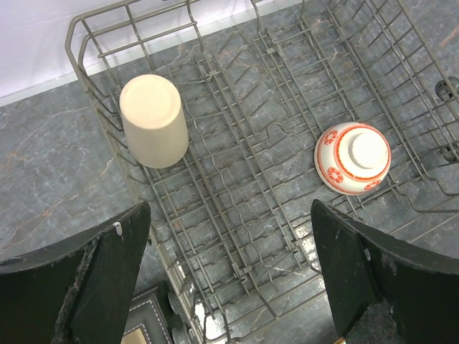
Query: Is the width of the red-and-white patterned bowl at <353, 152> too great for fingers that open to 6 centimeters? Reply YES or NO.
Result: YES.
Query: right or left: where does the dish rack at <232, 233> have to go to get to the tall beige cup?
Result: Left.
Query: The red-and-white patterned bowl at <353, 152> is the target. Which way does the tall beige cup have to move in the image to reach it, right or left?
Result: Right.
